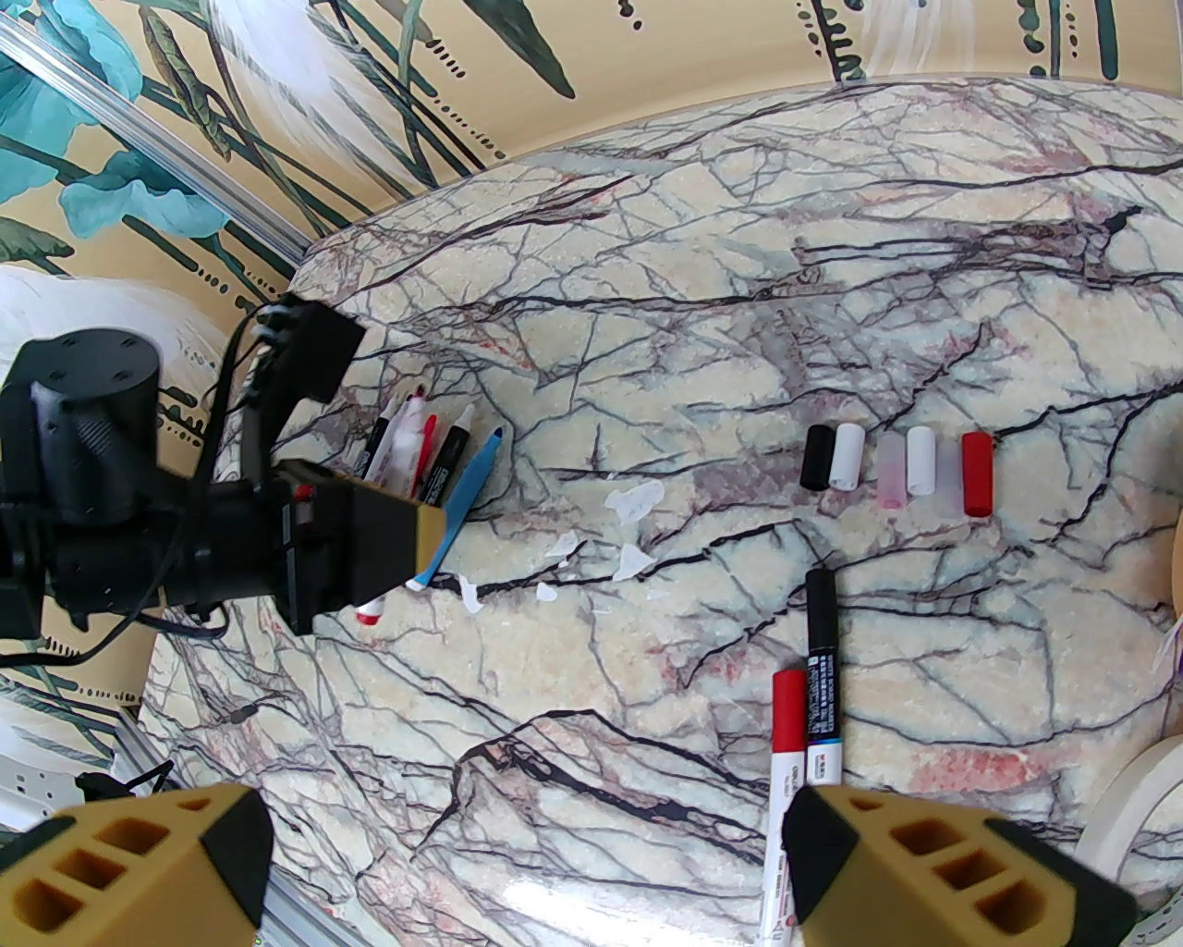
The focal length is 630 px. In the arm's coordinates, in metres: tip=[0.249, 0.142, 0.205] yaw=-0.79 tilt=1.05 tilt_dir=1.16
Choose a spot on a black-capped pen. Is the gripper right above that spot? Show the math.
Black-capped pen: pixel (819, 637)
Where the gripper would land: (777, 756)
Gap right in the image: about 0.022 m
Gap up in the image: about 0.051 m
Image right, in the arm's axes = (cos(yaw), sin(yaw)) = (cos(-0.79), sin(-0.79)) = (0.704, -0.710)
Image up, in the arm's axes = (-sin(yaw), cos(yaw)) = (0.710, 0.704)
Move = gap right * image right + gap up * image up = 0.022 * (0.704, -0.710) + 0.051 * (0.710, 0.704) = (0.052, 0.020) m
Target = tip + move = (0.249, 0.142) + (0.052, 0.020) = (0.301, 0.162) m
Distance to move = sqrt(0.052^2 + 0.020^2) = 0.056 m
Lined up (within 0.02 m)? 0.056 >= 0.02, so no
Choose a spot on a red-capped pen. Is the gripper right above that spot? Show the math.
Red-capped pen: pixel (788, 719)
Where the gripper would land: (777, 756)
Gap right in the image: about 0.006 m
Gap up in the image: about 0.016 m
Image right, in the arm's axes = (cos(yaw), sin(yaw)) = (cos(-0.79), sin(-0.79)) = (0.704, -0.710)
Image up, in the arm's axes = (-sin(yaw), cos(yaw)) = (0.710, 0.704)
Move = gap right * image right + gap up * image up = 0.006 * (0.704, -0.710) + 0.016 * (0.710, 0.704) = (0.016, 0.007) m
Target = tip + move = (0.249, 0.142) + (0.016, 0.007) = (0.265, 0.149) m
Distance to move = sqrt(0.016^2 + 0.007^2) = 0.017 m
Lined up (within 0.02 m)? 0.017 < 0.02, so yes
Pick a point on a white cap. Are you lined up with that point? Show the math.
White cap: pixel (847, 454)
Where the gripper would land: (777, 756)
Gap right in the image: about 0.052 m
Gap up in the image: about 0.136 m
Image right, in the arm's axes = (cos(yaw), sin(yaw)) = (cos(-0.79), sin(-0.79)) = (0.704, -0.710)
Image up, in the arm's axes = (-sin(yaw), cos(yaw)) = (0.710, 0.704)
Move = gap right * image right + gap up * image up = 0.052 * (0.704, -0.710) + 0.136 * (0.710, 0.704) = (0.133, 0.059) m
Target = tip + move = (0.249, 0.142) + (0.133, 0.059) = (0.382, 0.201) m
Distance to move = sqrt(0.133^2 + 0.059^2) = 0.145 m
Lined up (within 0.02 m)? 0.145 >= 0.02, so no
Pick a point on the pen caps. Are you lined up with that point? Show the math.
Pen caps: pixel (896, 461)
Where the gripper would land: (777, 756)
Gap right in the image: about 0.076 m
Gap up in the image: about 0.128 m
Image right, in the arm's axes = (cos(yaw), sin(yaw)) = (cos(-0.79), sin(-0.79)) = (0.704, -0.710)
Image up, in the arm's axes = (-sin(yaw), cos(yaw)) = (0.710, 0.704)
Move = gap right * image right + gap up * image up = 0.076 * (0.704, -0.710) + 0.128 * (0.710, 0.704) = (0.144, 0.036) m
Target = tip + move = (0.249, 0.142) + (0.144, 0.036) = (0.393, 0.178) m
Distance to move = sqrt(0.144^2 + 0.036^2) = 0.148 m
Lined up (within 0.02 m)? 0.148 >= 0.02, so no
